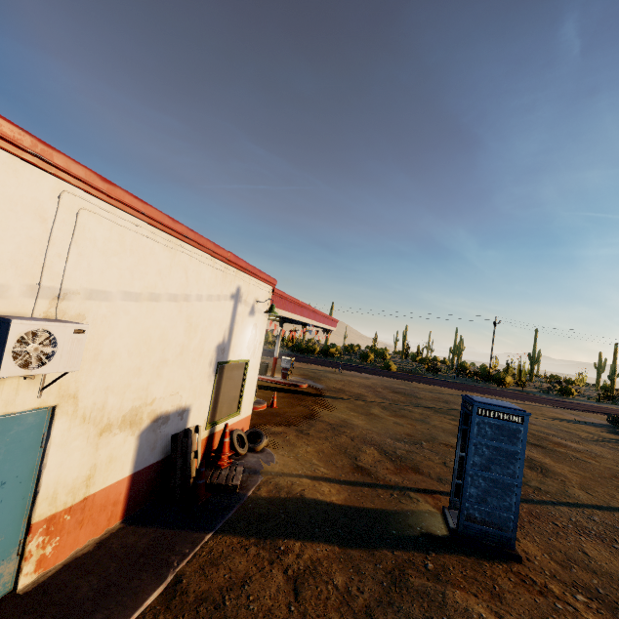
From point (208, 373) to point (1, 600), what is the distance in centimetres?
414

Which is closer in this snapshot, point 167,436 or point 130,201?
point 130,201

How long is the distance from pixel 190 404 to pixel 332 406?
10.8 m

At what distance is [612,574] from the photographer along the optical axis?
228 inches

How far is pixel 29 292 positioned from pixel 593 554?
34.8ft

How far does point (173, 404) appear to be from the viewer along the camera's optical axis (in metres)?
5.96

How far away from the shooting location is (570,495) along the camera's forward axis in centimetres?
910

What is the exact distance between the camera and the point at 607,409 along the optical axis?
2972 centimetres

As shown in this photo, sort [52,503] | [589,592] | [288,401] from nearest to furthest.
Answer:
[52,503], [589,592], [288,401]

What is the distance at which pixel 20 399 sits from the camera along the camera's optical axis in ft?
11.2

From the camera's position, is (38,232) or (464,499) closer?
(38,232)

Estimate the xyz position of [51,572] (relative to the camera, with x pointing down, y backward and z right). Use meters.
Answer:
(3.38, -3.98, -3.31)

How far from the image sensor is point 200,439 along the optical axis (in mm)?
6712

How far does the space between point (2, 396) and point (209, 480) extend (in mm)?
4476

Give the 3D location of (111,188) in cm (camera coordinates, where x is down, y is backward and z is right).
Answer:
(-155, -402, -255)

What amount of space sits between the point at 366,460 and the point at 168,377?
665 centimetres

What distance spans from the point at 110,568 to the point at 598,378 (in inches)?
2955

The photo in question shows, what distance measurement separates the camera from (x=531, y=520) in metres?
7.35

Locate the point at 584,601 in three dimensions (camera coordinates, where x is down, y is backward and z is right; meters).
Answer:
(4.71, -5.04, 4.42)

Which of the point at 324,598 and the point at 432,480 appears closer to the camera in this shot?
the point at 324,598

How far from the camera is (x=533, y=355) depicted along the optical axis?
52.9m

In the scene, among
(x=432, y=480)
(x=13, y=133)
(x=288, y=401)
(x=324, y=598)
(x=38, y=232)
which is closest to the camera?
(x=13, y=133)

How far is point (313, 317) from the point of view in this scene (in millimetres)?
15946
